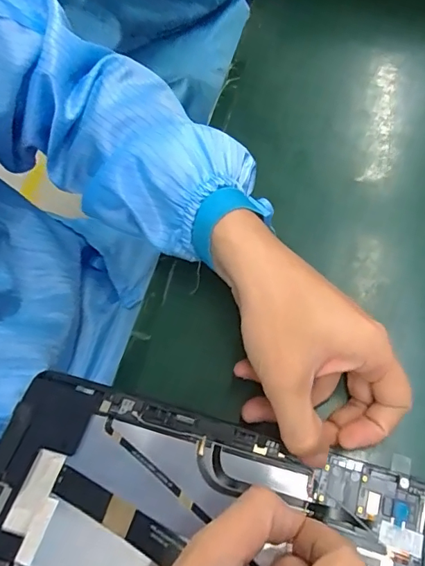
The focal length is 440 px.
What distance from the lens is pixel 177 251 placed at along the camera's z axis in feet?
1.02

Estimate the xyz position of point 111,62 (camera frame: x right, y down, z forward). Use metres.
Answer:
(-0.074, -0.173, 0.334)

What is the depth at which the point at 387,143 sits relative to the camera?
0.36 m

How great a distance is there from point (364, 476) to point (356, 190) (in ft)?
0.70

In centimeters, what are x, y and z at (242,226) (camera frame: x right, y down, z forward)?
(2.0, -3.6, 25.6)

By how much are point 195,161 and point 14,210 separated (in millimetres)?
190

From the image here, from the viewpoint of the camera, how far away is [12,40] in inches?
11.54

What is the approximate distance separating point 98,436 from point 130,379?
1.61 inches

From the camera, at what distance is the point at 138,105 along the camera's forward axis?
0.31m

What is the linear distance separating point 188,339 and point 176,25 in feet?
1.73

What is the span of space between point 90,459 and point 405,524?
17.7 cm

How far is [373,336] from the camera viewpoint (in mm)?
239

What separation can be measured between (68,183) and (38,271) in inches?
2.95

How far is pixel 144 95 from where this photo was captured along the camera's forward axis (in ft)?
1.07

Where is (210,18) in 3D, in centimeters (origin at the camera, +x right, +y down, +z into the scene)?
(-0.1, -42.6, 64.9)

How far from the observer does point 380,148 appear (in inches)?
13.99

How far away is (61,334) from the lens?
391 mm

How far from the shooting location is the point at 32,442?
0.972ft
